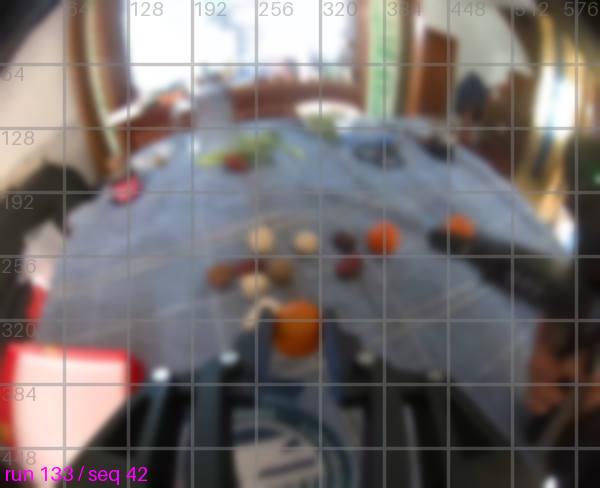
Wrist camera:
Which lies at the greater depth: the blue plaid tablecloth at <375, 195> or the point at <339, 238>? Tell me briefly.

The blue plaid tablecloth at <375, 195> is the more distant one.

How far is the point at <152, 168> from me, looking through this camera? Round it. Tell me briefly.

The point at <152, 168> sits about 41 centimetres away.

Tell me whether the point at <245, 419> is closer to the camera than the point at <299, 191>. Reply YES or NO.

YES

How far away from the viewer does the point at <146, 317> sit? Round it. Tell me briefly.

It's roughly 18 centimetres from the lens.

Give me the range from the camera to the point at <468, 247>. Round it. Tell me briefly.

Maybe 12 centimetres.

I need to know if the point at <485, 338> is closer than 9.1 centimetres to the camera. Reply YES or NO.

NO

